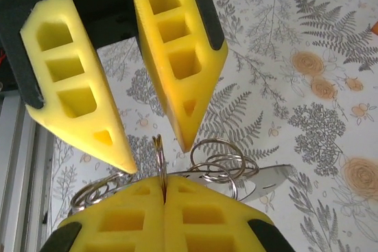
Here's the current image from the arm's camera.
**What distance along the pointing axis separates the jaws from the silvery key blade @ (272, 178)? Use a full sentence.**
Depth-wise, along the approach, the silvery key blade @ (272, 178) lies in front of the fingers by 12.6 centimetres.

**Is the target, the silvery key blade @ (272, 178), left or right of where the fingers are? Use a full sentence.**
To reach the silvery key blade @ (272, 178), the hand has to go right.

